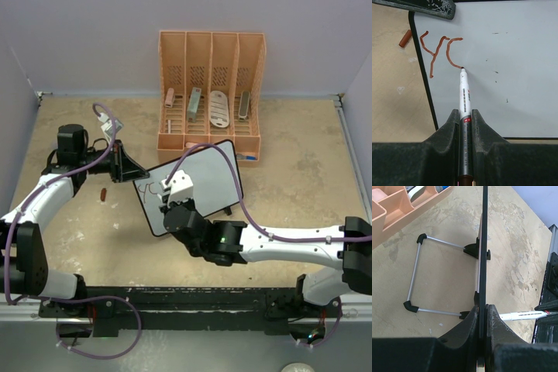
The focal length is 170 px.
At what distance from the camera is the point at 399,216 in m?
0.345

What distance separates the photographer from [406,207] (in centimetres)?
33.5

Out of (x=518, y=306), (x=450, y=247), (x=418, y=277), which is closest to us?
(x=418, y=277)

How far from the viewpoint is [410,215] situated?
33.4 cm

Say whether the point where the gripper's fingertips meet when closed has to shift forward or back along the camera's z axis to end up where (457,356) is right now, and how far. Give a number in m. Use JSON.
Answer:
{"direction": "back", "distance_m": 0.101}

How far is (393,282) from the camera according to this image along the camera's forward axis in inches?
12.01

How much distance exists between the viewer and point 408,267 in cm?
32.8

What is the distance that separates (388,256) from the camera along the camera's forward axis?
319 millimetres

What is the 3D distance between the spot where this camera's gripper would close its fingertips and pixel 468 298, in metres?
0.219

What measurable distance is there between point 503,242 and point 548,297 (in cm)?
23.4

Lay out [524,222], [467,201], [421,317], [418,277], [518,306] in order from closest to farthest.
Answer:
[421,317] → [418,277] → [518,306] → [467,201] → [524,222]

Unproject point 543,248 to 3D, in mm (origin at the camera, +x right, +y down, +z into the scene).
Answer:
(306, -120, 612)

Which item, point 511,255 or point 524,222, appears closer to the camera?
point 511,255

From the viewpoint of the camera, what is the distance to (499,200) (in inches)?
22.57

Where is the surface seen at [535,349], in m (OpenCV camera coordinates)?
(0.014, 0.014, 0.031)

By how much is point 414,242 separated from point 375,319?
159 millimetres

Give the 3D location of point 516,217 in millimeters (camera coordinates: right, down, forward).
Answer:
(187, -227, 590)

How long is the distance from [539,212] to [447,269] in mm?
599

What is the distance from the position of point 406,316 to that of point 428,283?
0.239ft

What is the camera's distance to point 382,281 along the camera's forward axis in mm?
298

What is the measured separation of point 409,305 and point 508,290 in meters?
0.249

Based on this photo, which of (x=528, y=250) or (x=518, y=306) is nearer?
(x=518, y=306)

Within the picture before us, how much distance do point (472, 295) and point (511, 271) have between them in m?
0.161

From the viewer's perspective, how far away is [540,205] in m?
0.704

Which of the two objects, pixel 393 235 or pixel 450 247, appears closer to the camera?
pixel 393 235

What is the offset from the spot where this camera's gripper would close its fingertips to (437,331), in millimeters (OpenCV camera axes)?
(-66, 66, 161)

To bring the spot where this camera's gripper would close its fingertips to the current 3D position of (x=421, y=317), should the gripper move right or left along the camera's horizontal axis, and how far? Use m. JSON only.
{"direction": "left", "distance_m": 0.092}
